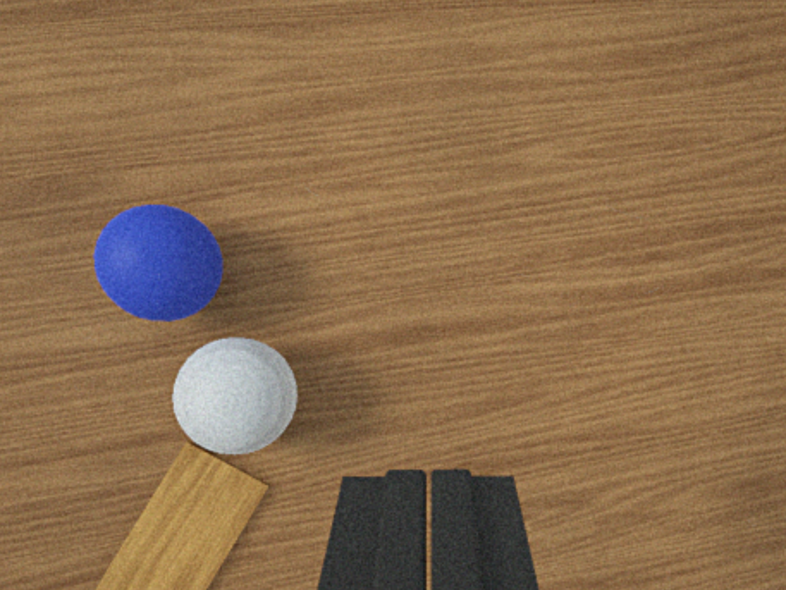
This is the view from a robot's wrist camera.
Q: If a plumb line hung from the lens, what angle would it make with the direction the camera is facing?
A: About 5 deg
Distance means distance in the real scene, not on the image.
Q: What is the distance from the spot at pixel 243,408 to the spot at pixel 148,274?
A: About 2 inches
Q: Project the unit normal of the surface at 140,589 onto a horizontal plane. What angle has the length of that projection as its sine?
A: About 0 deg
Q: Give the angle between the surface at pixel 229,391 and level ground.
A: About 11 deg
